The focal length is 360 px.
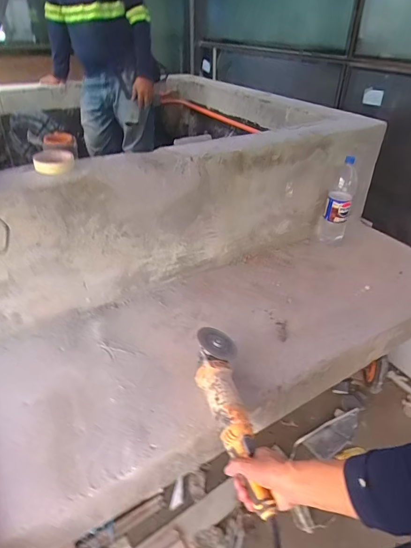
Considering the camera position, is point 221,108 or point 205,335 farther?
point 221,108

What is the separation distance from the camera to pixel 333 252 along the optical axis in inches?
53.41

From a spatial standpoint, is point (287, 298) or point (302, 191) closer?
point (287, 298)

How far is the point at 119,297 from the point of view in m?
1.091

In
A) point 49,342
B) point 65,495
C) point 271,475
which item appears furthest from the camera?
point 49,342

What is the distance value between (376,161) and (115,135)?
1.382m

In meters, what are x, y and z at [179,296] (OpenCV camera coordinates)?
(-0.080, 0.069, 1.124)

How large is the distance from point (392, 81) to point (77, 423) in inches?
67.39

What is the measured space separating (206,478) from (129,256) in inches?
37.09

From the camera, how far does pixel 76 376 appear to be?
0.877m

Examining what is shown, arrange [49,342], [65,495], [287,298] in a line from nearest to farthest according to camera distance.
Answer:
[65,495] < [49,342] < [287,298]

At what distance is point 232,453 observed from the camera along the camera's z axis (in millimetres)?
682

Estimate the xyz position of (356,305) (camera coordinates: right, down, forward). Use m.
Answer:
(0.468, 0.097, 1.116)

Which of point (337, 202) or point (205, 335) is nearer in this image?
point (205, 335)

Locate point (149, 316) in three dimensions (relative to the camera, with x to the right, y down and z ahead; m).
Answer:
(-0.163, 0.125, 1.057)

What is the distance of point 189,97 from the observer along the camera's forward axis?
228.8 centimetres

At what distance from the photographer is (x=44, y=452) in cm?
71.3

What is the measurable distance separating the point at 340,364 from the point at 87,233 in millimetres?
754

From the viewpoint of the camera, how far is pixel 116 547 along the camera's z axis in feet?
4.065

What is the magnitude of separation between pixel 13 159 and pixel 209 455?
2021 mm

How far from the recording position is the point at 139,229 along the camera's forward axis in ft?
3.303

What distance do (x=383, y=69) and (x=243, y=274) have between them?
3.687ft

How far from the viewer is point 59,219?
875 millimetres
